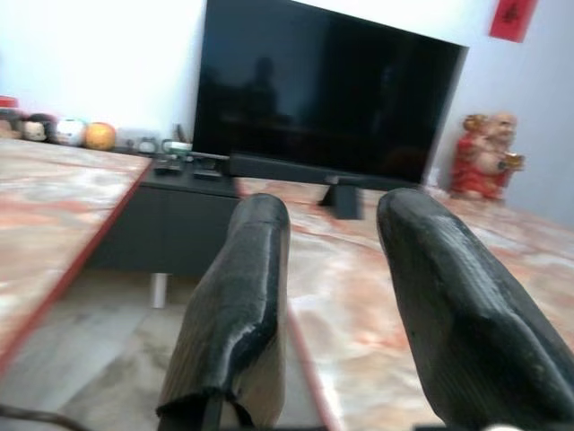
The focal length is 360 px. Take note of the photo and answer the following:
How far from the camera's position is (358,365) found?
0.33 meters

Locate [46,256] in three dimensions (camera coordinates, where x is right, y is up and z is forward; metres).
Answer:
(-0.271, -0.051, 0.404)

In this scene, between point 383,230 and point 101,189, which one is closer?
point 383,230

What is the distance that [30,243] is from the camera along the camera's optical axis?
1.385ft

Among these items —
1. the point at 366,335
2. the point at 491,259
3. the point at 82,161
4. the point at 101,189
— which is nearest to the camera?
the point at 491,259

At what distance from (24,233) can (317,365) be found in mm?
391

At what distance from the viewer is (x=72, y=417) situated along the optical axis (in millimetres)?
997

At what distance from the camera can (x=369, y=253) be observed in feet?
1.85

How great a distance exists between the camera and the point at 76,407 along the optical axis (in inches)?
40.52

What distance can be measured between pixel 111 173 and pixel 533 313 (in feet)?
2.58

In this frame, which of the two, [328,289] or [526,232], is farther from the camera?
[526,232]

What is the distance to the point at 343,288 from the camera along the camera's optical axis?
0.45 m

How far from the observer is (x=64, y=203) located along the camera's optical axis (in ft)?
1.80

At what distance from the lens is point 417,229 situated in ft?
0.25

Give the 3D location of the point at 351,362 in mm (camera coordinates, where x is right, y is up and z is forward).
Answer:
(60, -139, 329)

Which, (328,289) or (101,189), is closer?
(328,289)

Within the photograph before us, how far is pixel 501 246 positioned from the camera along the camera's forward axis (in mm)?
708

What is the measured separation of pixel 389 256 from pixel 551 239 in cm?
93.6

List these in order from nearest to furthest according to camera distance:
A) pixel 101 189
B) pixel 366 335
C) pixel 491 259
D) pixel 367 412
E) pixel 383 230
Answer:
pixel 491 259 < pixel 383 230 < pixel 367 412 < pixel 366 335 < pixel 101 189

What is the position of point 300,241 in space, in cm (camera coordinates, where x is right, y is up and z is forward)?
(2.3, -4.9, 56.6)

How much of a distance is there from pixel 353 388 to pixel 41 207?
0.49 m

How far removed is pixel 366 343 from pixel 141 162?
27.51 inches

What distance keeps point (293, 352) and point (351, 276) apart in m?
0.17
